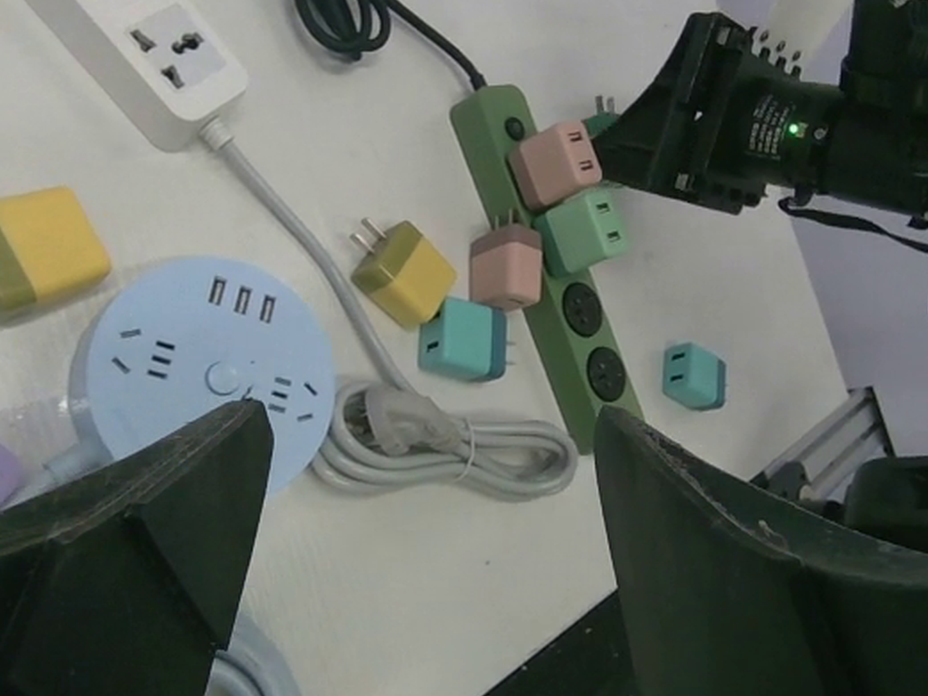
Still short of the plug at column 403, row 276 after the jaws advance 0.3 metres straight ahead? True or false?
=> false
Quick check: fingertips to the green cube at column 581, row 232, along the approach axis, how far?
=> That'd be 0.226 metres.
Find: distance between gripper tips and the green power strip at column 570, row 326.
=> Distance is 0.302 metres.
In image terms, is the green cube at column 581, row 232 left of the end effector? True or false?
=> false
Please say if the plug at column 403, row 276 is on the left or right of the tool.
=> Left, as far as I can tell.
